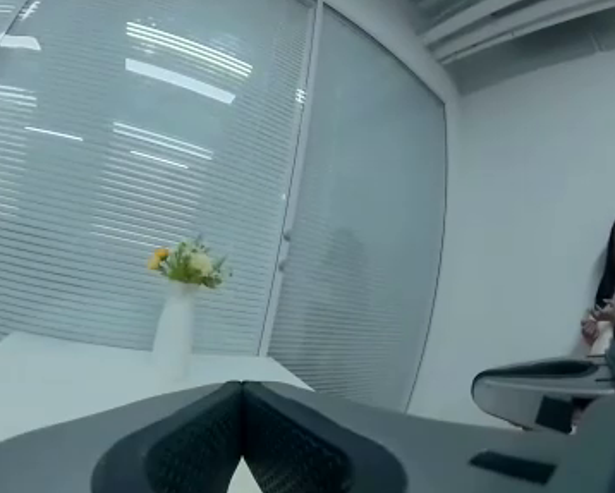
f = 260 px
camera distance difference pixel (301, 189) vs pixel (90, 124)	0.424 meters
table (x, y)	(16, 392)
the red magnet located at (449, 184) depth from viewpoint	not in this picture
